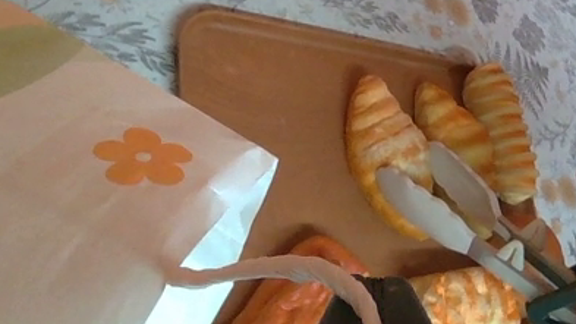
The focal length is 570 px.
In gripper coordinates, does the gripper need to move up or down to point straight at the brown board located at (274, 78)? Down.
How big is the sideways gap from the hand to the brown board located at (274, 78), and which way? Left 7.4 cm.
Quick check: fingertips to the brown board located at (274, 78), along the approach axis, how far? 34.7 cm.
